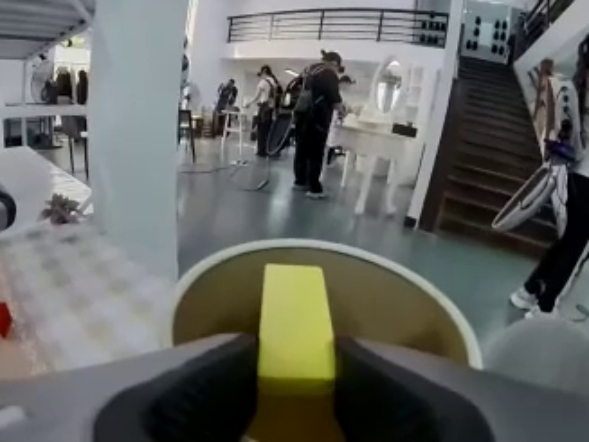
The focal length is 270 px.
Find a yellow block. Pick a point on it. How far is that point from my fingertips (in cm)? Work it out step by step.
Where the fingertips would meet: pixel (283, 330), depth ≈ 10.7 cm
Yellow block: pixel (298, 340), depth ≈ 10.8 cm
Ahead = object depth − fingertip depth = 10.8 − 10.7 = 0.1 cm
Right of the fingertips ≈ 0.6 cm
Down from the fingertips ≈ 0.5 cm
Distance = √(ahead² + right² + down²) = √(0.1² + 0.6² + 0.5²) = 0.8 cm
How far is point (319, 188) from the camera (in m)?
2.84
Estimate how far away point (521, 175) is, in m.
2.51
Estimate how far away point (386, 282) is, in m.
0.21
